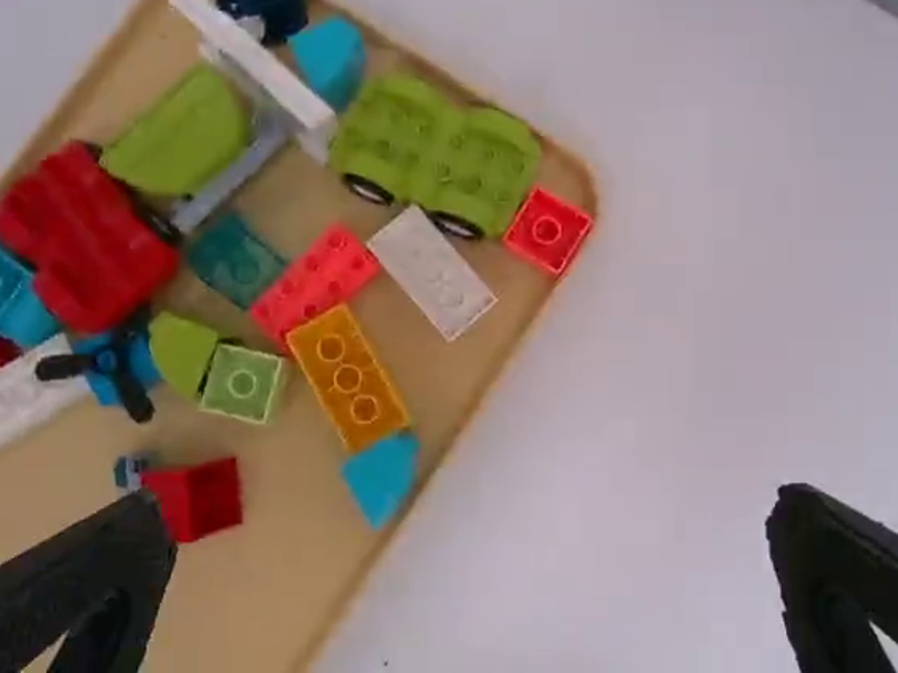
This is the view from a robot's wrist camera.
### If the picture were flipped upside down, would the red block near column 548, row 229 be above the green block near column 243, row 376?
No

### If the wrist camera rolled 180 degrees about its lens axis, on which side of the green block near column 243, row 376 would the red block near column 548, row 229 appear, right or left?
Left

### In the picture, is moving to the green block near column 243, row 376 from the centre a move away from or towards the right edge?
Away from

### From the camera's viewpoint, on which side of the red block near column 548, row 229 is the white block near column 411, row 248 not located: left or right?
Right

